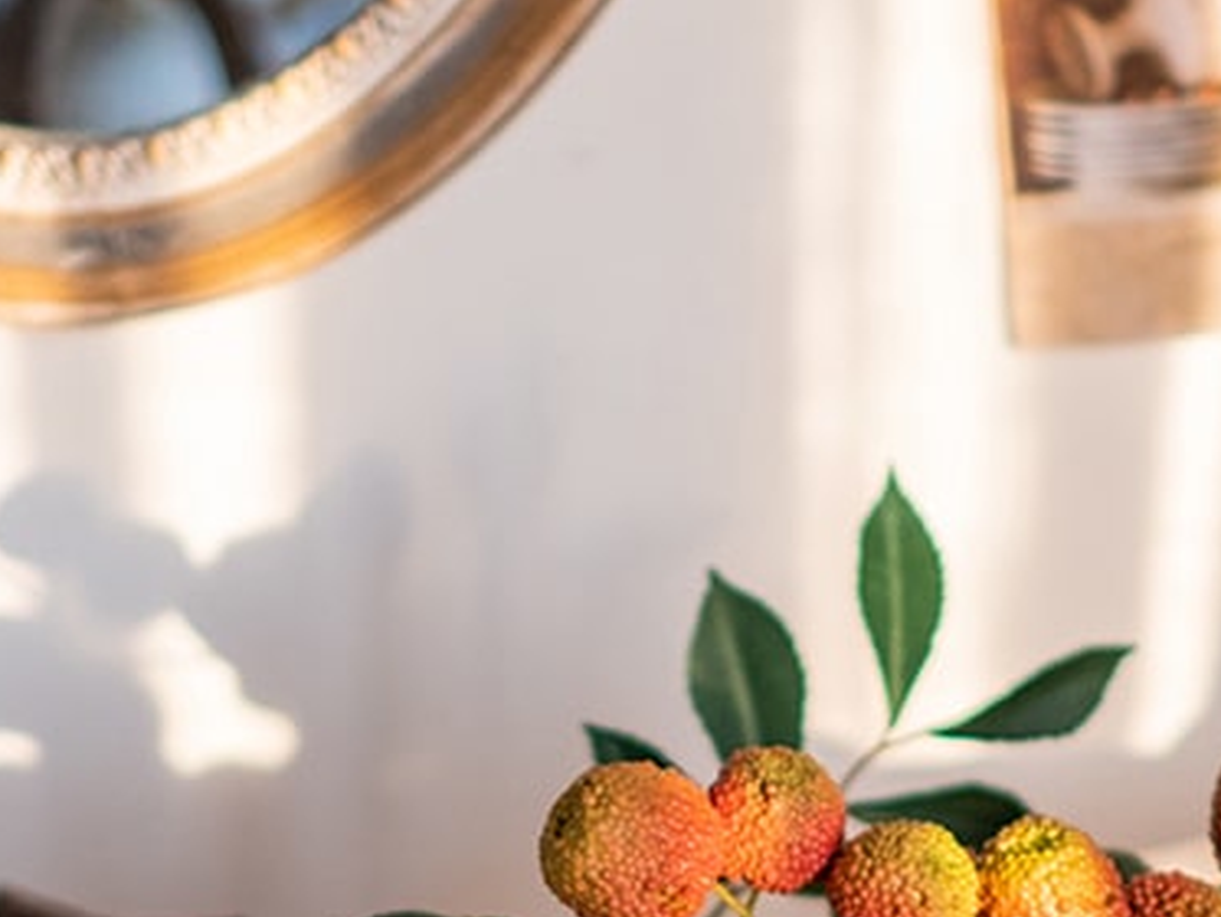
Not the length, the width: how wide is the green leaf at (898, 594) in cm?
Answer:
1.6
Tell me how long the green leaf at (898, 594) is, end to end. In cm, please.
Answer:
4.9
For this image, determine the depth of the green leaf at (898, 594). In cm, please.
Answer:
85.6
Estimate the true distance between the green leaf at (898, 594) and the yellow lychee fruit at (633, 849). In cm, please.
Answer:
11.7
